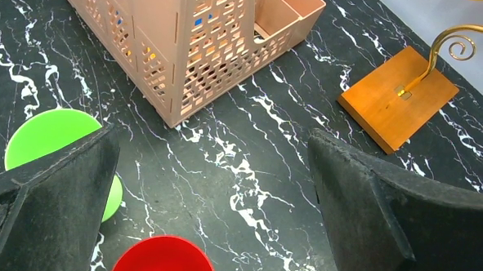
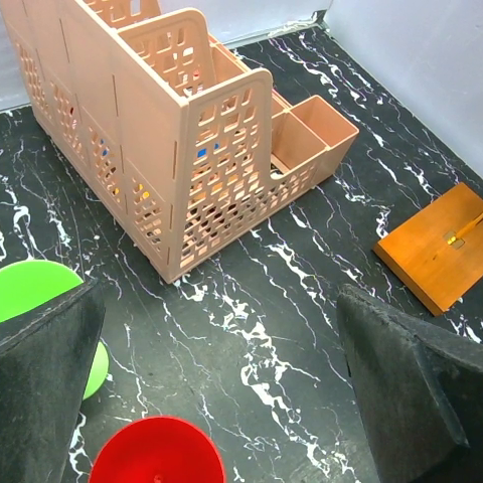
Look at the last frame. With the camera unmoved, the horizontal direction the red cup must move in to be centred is right.
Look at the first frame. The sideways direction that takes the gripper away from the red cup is right.
